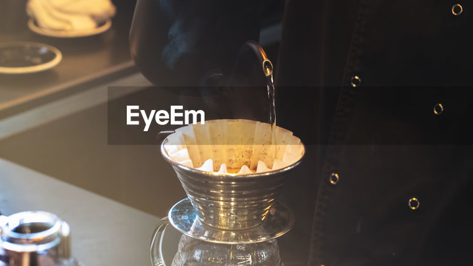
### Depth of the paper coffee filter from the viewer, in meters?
Looks like 0.882 metres.

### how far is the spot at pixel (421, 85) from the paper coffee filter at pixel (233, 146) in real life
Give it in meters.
They're about 0.287 metres apart.

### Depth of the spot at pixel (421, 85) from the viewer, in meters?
Around 1.102 metres.

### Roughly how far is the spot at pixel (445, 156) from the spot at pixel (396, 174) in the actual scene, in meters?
About 0.048 metres apart.

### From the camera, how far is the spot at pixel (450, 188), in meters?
1.098 metres from the camera.

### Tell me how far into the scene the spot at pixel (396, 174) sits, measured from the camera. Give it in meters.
Looks like 1.107 metres.

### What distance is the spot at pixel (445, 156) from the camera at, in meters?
Estimated at 1.101 metres.

